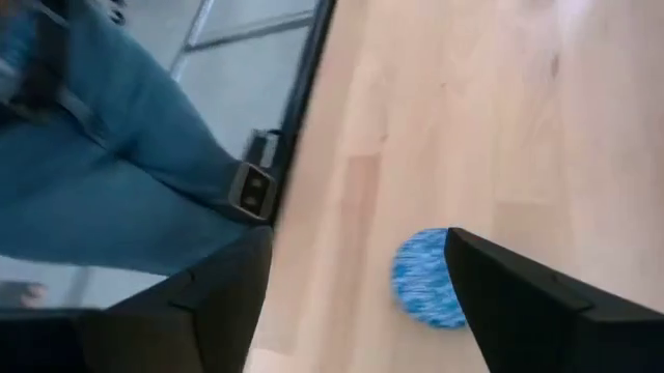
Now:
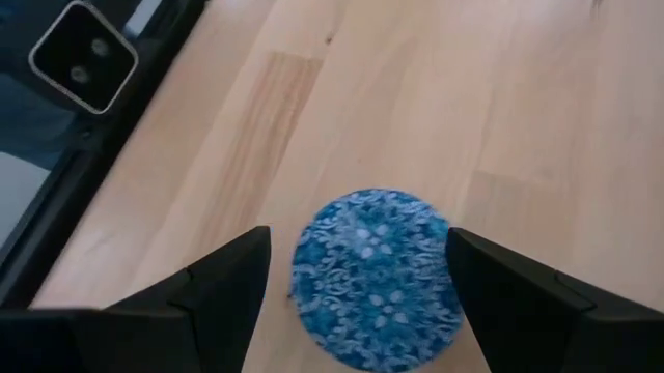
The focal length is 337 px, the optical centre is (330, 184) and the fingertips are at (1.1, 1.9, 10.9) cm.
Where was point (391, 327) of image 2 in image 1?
[451, 303]
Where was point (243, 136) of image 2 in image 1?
[344, 214]
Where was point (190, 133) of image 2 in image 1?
[312, 219]
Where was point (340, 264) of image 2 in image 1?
[417, 274]
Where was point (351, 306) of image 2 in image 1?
[428, 295]
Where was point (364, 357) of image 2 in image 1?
[442, 320]
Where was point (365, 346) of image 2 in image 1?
[441, 314]
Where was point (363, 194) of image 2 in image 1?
[423, 233]
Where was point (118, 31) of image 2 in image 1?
[262, 170]
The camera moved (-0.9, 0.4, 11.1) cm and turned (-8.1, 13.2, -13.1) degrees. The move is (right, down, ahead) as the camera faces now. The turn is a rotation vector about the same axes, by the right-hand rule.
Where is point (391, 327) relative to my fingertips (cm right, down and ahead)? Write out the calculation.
Match in image 1: (451, 303)
Lens distortion: small
With the camera's turn undone = (451, 303) rotated by (8.1, -13.2, 13.1) degrees = (344, 261)
Disparity in y = 261 - 327 = -66 px
Pixels from centre = 261 - 184 = 77 px
Depth = (focal length * move down - pixels from centre * move ahead) / disparity = (337 * 0.4 - 77 * 11.1) / (-66) = (134.8 - 854.7) / (-66) = -719.9 / (-66) = 10.9 cm
Right of the camera = (x - centre x) * depth / focal length = (391 - 330) * 10.9 / 337 = 2.0 cm
Down from the camera = (y - centre y) * depth / focal length = (327 - 184) * 10.9 / 337 = 4.6 cm
From the fingertips = (right, down, depth) - fingertips = (2.0, 4.6, 10.9) - (1.1, 1.9, 10.9) = (0.9, 2.7, 0.0) cm
Between the fingers? no
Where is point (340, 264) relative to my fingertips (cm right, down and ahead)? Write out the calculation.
Match in image 1: (417, 274)
Lens distortion: small
With the camera's turn undone = (417, 274) rotated by (8.1, -13.2, 13.1) degrees = (321, 231)
Disparity in y = 231 - 264 = -33 px
Pixels from centre = 231 - 184 = 47 px
Depth = (focal length * move down - pixels from centre * move ahead) / disparity = (337 * 0.4 - 47 * 11.1) / (-33) = (134.8 - 521.7) / (-33) = -386.9 / (-33) = 11.7 cm
Right of the camera = (x - centre x) * depth / focal length = (340 - 330) * 11.7 / 337 = 0.3 cm
Down from the camera = (y - centre y) * depth / focal length = (264 - 184) * 11.7 / 337 = 2.8 cm
From the fingertips = (right, down, depth) - fingertips = (0.3, 2.8, 11.7) - (1.1, 1.9, 10.9) = (-0.8, 0.9, 0.8) cm
Between the fingers? maybe
